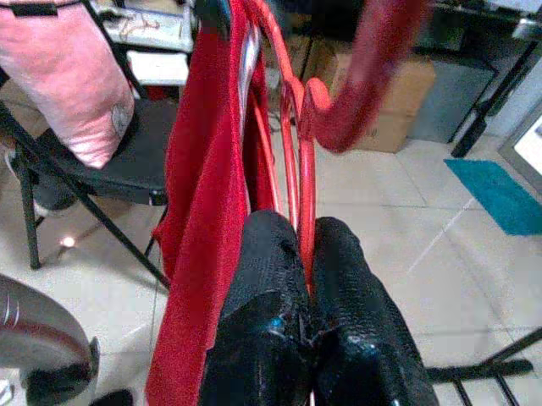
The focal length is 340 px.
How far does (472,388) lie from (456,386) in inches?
1.89

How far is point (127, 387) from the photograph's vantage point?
2.649 ft

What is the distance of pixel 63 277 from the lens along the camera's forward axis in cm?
97.1

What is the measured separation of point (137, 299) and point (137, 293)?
0.061 feet

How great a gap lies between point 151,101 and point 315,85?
1.025 m

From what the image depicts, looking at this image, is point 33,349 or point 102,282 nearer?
point 33,349

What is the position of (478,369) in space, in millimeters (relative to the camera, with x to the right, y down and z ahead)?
(546, 446, 899)

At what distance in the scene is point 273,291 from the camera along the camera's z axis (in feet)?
0.203

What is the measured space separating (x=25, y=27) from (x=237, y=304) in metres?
0.763

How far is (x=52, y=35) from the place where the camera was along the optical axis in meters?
0.646

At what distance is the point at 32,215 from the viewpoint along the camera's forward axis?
0.828m

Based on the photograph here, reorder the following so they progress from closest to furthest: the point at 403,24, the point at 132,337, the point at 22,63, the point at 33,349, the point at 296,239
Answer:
the point at 403,24 < the point at 296,239 < the point at 33,349 < the point at 22,63 < the point at 132,337

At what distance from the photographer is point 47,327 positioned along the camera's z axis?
1.486ft

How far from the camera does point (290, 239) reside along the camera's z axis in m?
0.075

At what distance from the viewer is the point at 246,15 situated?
16.3 cm

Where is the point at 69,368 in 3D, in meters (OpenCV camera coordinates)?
(-0.299, 0.250, 0.507)

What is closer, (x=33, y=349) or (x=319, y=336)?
(x=319, y=336)

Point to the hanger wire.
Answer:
(306, 229)
